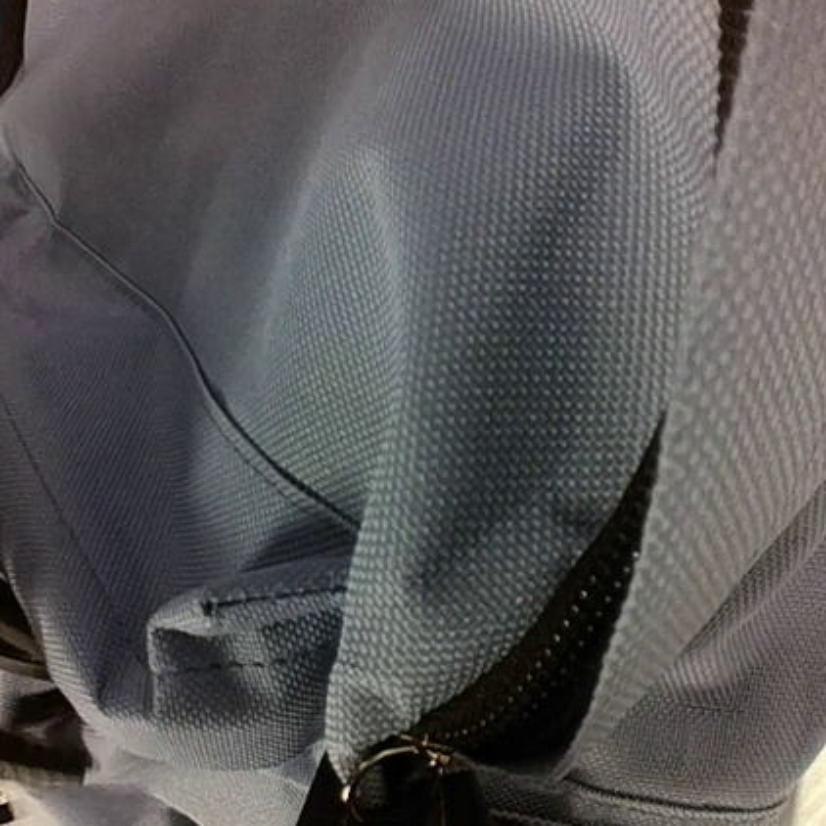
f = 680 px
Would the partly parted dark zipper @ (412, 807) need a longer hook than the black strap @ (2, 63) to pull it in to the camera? No.
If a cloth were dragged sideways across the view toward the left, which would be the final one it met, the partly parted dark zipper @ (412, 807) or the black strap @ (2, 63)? The black strap.
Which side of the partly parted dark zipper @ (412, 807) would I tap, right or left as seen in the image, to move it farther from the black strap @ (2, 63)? Left.
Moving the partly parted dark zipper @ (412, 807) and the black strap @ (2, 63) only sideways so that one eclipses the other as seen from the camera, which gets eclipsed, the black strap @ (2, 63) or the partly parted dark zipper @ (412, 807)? The black strap.
